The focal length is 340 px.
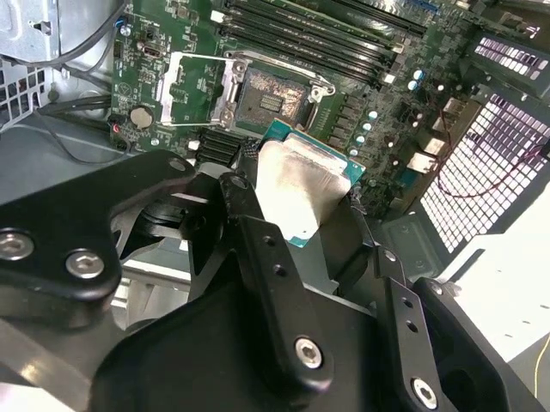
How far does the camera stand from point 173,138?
1.111 feet

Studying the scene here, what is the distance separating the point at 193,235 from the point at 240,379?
2.30 inches

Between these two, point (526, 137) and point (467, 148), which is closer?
point (526, 137)

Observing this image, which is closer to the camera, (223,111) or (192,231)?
(192,231)

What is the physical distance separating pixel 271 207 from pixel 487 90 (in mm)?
237

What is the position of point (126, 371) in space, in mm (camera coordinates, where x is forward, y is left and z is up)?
(55, 24, -27)

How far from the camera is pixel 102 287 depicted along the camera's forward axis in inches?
2.34

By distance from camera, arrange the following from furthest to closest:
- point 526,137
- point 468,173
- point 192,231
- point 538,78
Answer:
1. point 468,173
2. point 526,137
3. point 538,78
4. point 192,231

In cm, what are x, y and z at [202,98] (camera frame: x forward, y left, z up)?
(31.5, 6.5, 9.8)

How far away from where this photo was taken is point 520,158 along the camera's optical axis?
0.741 ft

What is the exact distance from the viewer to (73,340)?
0.192ft

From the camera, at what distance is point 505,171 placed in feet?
0.769

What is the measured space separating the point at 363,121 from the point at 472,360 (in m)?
0.262

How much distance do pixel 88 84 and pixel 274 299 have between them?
1.120 ft

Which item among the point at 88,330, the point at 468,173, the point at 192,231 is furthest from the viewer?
the point at 468,173

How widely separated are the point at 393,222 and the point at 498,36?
0.172m

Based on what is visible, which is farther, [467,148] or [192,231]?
[467,148]

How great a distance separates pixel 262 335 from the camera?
0.065m

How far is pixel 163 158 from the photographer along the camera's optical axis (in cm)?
10.2

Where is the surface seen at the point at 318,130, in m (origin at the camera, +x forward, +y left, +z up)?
(0.330, -0.044, 0.071)

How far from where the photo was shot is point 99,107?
33.0 cm

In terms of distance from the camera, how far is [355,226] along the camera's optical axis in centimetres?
13.0

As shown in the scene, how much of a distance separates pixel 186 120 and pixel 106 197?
26.5 cm
